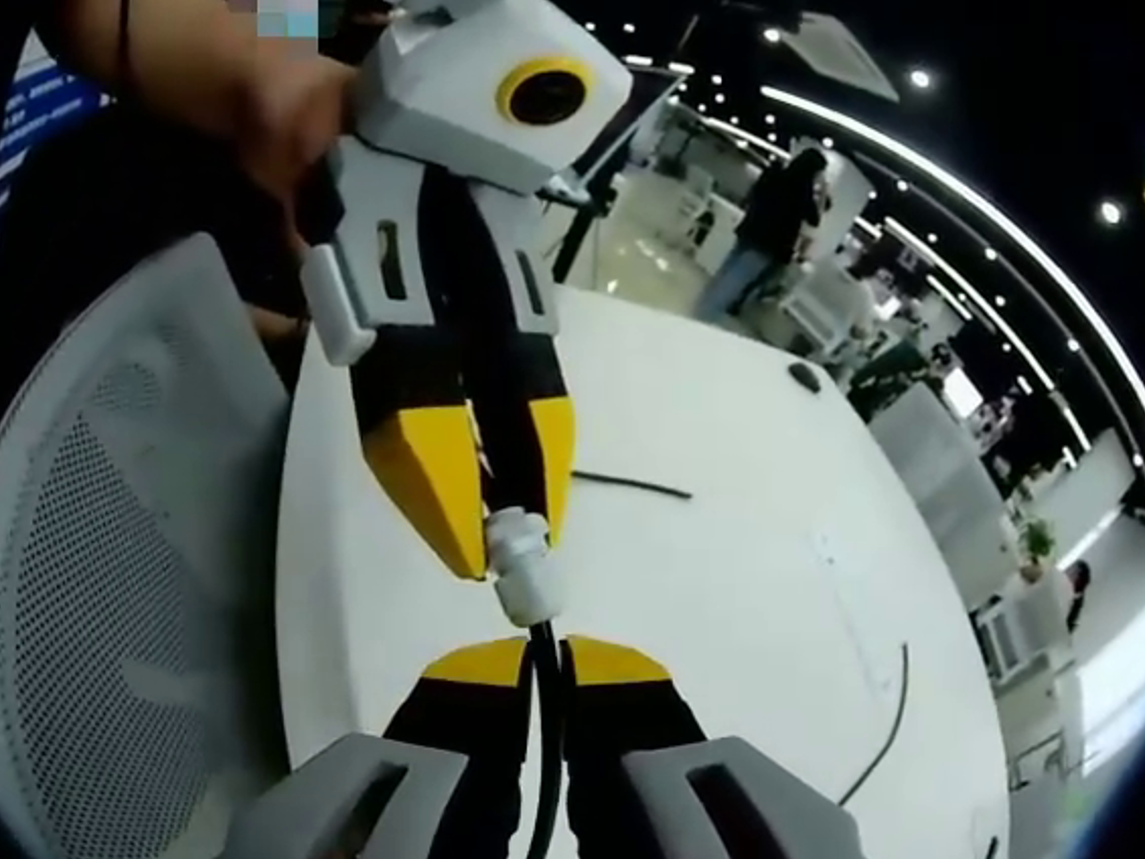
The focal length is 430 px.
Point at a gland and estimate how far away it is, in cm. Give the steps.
Location: (523, 556)
Endpoints: (506, 508), (540, 623)
Span in pixels = √((540 - 506)² + (623 - 508)²) = 120 px
True span ≈ 3.3 cm
Distance = focal length · true span / span in pixels = 430 · 3.3 / 120 = 11.8 cm
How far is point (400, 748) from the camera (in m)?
0.050
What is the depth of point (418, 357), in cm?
10.5
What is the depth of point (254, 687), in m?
0.186
